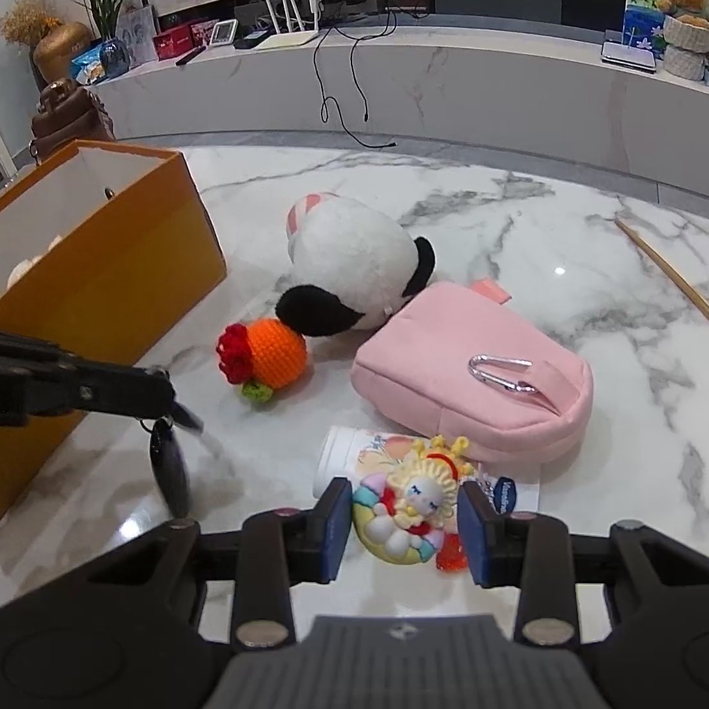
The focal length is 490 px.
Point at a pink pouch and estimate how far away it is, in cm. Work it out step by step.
Location: (438, 371)
Edge pixels: (382, 329), (583, 433)
Size in pixels = √((583 − 382)² + (433 − 329)²) = 226 px
Actual size ≈ 12.1 cm
Depth = focal length × actual size ÷ size in pixels = 490 × 12.1 ÷ 226 = 26.2 cm
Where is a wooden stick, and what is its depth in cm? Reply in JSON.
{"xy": [687, 289], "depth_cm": 32.7}
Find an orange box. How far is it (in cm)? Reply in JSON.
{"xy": [138, 256], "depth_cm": 29.3}
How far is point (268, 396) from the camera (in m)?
0.29
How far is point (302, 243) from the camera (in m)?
0.29
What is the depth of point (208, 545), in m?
0.09
